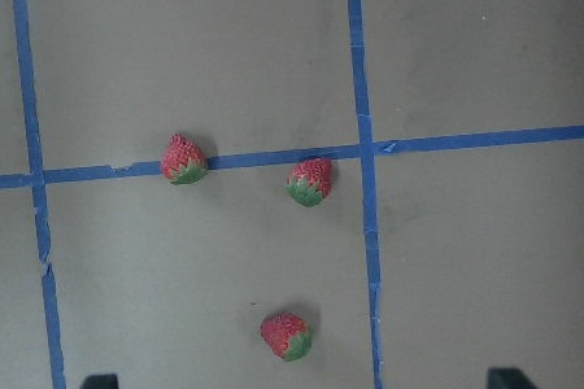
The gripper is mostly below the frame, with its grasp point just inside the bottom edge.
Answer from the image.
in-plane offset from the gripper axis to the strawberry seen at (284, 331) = right 7 mm / down 87 mm
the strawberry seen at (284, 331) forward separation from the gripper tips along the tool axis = 265 mm
